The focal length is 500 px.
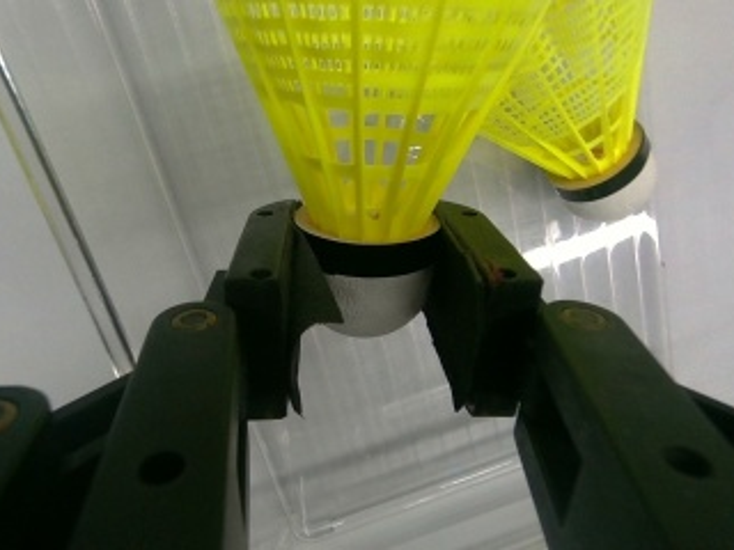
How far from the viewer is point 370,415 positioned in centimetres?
17.5

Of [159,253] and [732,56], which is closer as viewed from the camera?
[159,253]

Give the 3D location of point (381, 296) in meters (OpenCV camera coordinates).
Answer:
(0.003, 0.004, 0.099)

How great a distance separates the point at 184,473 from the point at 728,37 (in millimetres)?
206

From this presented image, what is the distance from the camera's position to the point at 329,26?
0.230ft

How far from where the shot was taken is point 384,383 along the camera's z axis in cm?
17.3

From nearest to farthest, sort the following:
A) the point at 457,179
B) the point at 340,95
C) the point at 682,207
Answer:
the point at 340,95 < the point at 457,179 < the point at 682,207

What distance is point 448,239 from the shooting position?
9.8 centimetres

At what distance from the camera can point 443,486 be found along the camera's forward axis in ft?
0.62

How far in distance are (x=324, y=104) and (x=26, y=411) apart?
0.06 meters

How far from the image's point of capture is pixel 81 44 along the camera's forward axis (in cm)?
12.8

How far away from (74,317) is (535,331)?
131 mm

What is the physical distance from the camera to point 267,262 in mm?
84

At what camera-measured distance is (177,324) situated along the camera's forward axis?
74mm

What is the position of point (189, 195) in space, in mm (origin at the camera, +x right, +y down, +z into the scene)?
(-52, -23, 143)

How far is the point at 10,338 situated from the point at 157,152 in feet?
0.23

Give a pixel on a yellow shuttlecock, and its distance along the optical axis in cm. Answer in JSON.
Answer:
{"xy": [372, 138], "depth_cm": 8.0}

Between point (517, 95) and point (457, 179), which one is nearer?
point (517, 95)
